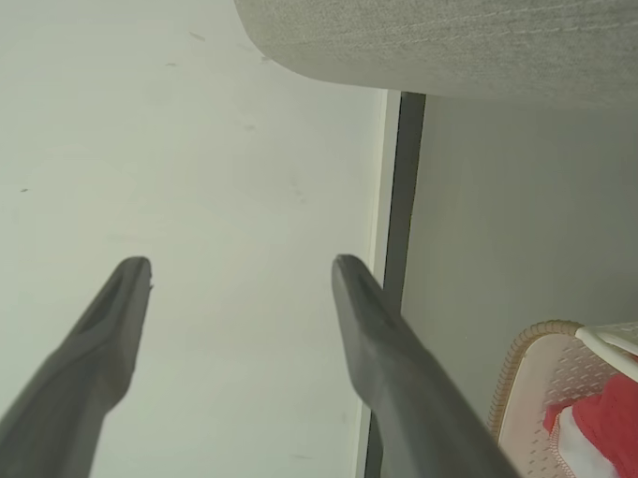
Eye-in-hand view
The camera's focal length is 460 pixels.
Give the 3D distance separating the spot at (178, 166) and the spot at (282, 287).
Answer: around 26.8 centimetres
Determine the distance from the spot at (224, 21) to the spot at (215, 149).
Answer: around 16.4 centimetres
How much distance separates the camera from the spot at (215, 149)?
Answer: around 63.6 centimetres
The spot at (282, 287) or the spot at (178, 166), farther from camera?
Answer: the spot at (282, 287)
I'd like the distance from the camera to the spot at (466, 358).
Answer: around 70.8 centimetres
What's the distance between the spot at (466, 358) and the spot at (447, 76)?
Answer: around 55.9 centimetres
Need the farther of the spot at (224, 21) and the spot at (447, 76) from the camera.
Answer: the spot at (224, 21)
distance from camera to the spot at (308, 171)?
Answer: around 69.7 centimetres
